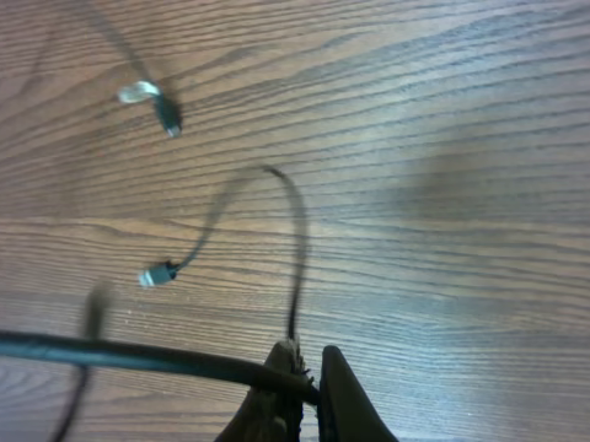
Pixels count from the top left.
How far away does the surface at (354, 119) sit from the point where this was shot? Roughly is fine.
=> 10 inches
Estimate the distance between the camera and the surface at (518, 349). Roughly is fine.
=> 10 inches
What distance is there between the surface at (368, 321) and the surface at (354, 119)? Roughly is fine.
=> 6 inches
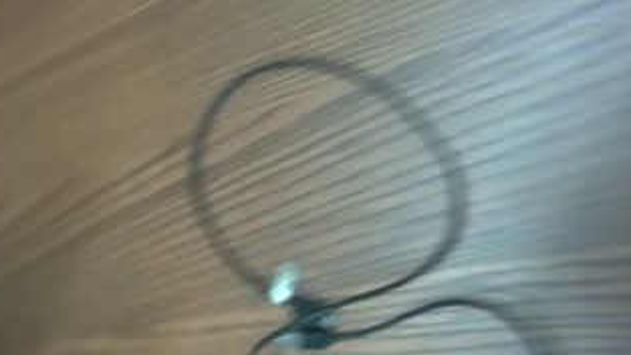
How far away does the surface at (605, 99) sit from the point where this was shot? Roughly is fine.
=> 14 inches
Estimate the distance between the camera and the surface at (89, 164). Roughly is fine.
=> 18 inches
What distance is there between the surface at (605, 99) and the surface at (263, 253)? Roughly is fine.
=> 8 inches
